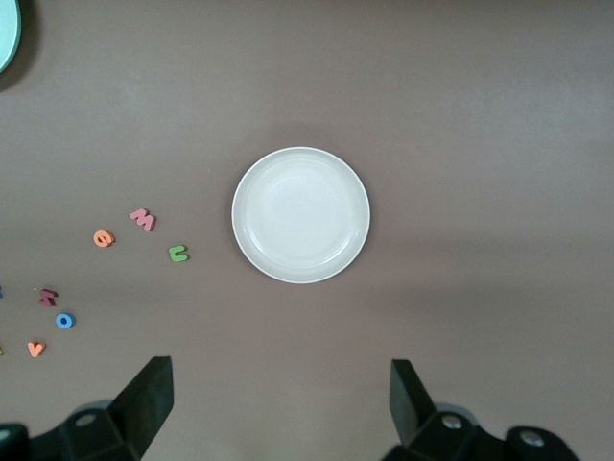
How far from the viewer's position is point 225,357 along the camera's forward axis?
1.985 feet

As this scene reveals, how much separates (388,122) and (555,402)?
536 millimetres

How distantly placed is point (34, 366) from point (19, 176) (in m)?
0.314

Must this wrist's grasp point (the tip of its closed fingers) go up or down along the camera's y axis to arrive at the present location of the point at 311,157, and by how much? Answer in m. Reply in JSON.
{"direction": "up", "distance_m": 0.166}

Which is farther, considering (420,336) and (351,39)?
(420,336)

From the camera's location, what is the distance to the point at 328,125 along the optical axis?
53.4 centimetres

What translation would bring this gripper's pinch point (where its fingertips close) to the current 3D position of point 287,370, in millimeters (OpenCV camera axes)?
(-25, 167, 444)

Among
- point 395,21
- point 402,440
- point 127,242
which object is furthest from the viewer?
point 127,242

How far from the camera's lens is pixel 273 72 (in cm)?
52.1

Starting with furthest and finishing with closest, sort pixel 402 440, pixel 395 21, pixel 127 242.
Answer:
pixel 127 242, pixel 395 21, pixel 402 440

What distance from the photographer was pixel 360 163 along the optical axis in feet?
1.781

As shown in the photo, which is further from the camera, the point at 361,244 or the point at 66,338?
the point at 66,338

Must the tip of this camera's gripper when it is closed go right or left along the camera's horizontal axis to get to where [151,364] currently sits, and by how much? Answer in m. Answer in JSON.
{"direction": "left", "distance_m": 0.049}

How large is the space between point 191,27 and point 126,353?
1.681 feet

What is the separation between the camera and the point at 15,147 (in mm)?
545

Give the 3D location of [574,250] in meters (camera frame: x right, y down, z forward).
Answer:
(0.406, 0.028, 0.563)

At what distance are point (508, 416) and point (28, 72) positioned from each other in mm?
915

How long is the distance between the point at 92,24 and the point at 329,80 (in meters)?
0.339

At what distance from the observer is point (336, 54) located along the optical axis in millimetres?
515

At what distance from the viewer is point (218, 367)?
60.8 cm

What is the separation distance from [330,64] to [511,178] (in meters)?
0.311

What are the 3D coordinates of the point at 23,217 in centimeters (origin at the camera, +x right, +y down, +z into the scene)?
(-43.9, -2.2, 56.4)

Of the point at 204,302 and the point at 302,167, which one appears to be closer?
the point at 302,167

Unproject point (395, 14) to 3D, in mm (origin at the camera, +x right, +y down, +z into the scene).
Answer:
(118, -297, 505)

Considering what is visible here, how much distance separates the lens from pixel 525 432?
0.324ft

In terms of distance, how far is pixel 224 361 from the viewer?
60.6 centimetres

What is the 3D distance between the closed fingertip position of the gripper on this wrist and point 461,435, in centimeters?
8.3
